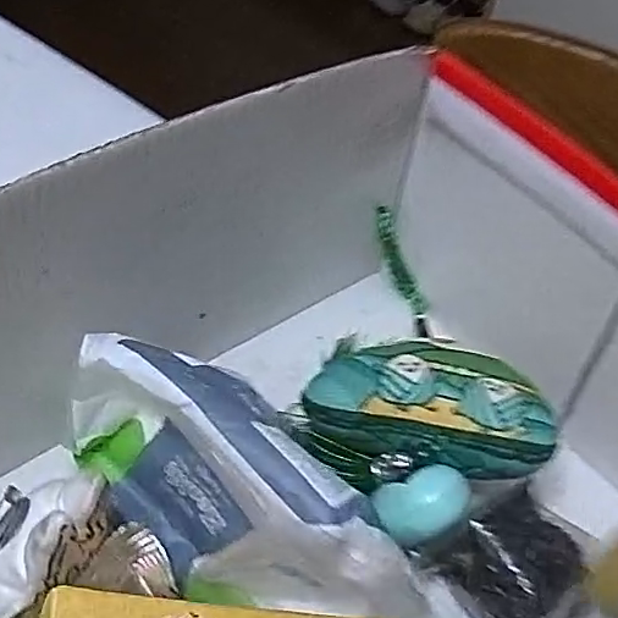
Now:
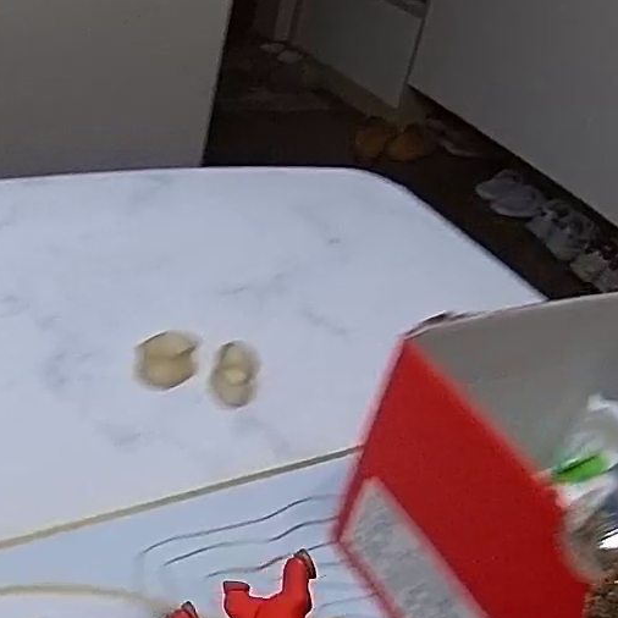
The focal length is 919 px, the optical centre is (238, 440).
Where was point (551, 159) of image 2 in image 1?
out of view
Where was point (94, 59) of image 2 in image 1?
out of view
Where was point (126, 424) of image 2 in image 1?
out of view
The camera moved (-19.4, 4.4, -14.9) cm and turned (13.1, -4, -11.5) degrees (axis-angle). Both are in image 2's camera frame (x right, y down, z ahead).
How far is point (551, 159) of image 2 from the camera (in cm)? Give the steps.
Match in image 1: out of view, so can't triangulate
Estimated depth ≈ 229.8 cm
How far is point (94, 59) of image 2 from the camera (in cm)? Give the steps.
Match in image 1: out of view, so can't triangulate
Estimated depth ≈ 127.8 cm
